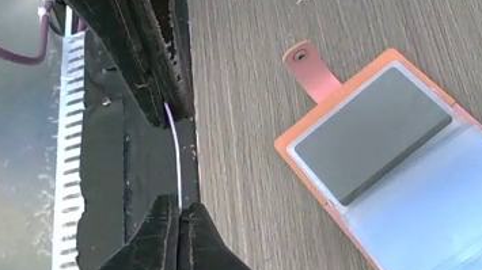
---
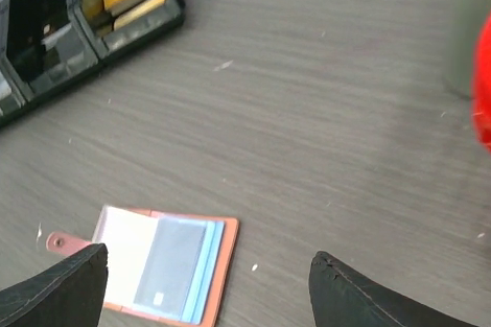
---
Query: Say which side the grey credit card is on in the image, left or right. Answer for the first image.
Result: right
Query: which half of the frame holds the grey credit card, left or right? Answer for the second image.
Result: left
